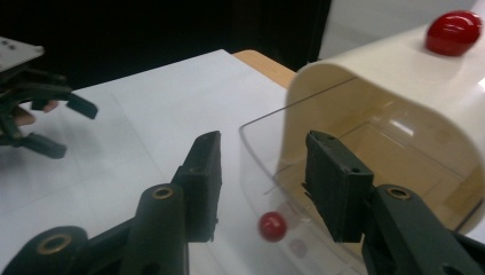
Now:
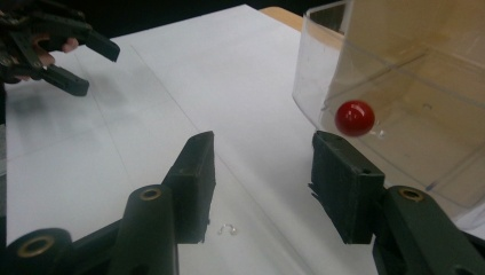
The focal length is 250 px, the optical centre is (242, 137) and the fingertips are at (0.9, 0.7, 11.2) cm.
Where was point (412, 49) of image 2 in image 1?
[352, 123]
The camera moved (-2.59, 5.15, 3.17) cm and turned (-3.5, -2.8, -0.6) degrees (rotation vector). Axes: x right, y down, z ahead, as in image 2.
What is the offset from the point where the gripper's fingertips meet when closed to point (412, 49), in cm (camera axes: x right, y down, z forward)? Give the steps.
Same point in image 1: (352, 123)
Lens distortion: small
With the camera's turn undone = (352, 123) rotated by (3.5, 2.8, 0.6) degrees = (368, 108)
Parallax in y = 108 − 49 = 59 px
Pixels from centre = 108 − 137 = -29 px
Depth = (focal length × move down − pixels from centre × move ahead) ÷ parallax = (250 × 5.15 − (-29) × 3.17) ÷ 59 = (1287.5 − (-91.93)) ÷ 59 = 1379.43 ÷ 59 = 23.4 cm
Right of the camera ≈ 16.2 cm
Down from the camera ≈ -8.3 cm
Offset = (right, down, depth) − fingertips = (16.2, -8.3, 23.4) − (0.9, 0.7, 11.2) = (15.3, -9.0, 12.2) cm
Between the fingers? no
